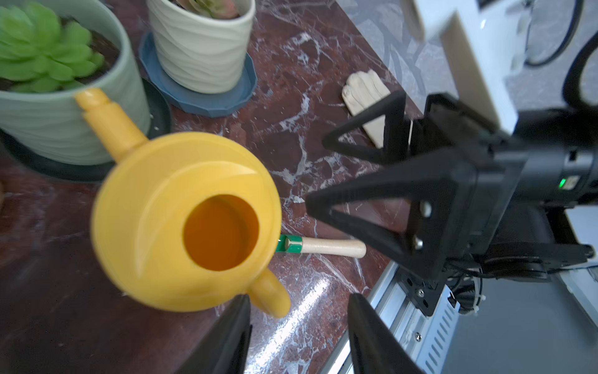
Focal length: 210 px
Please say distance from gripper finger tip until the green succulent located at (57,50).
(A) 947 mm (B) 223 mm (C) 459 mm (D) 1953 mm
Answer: B
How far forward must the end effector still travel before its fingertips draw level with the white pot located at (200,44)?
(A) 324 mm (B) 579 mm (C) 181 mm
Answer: C
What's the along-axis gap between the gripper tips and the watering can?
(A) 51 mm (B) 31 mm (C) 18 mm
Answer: B
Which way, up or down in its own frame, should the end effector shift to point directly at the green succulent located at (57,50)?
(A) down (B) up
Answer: B
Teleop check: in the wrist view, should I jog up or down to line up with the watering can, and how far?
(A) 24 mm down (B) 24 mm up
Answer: B
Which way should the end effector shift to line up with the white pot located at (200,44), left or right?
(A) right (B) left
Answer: B
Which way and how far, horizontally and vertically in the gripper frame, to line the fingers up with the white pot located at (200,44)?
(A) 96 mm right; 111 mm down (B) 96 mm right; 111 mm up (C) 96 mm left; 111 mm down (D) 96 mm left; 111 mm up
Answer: D
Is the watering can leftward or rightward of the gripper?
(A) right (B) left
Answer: B
